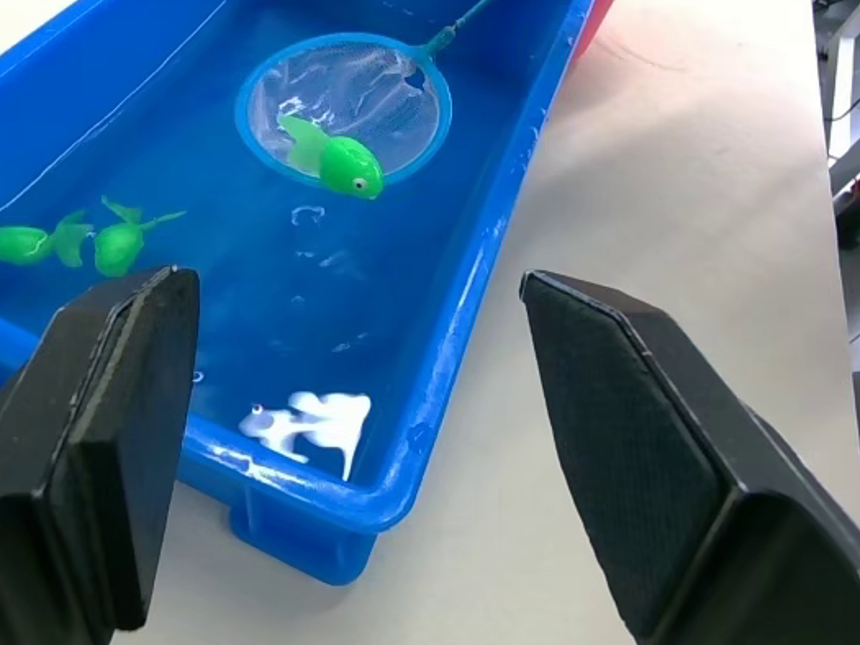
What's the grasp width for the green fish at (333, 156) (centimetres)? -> Approximately 1.6 cm.
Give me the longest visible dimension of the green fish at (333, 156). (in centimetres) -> About 3.7 cm.
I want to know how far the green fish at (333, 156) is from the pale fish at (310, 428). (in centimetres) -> Close to 8.9 cm.
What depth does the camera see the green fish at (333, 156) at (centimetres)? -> Roughly 21.9 cm.
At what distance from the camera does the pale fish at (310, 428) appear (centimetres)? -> Looks like 20.5 cm.
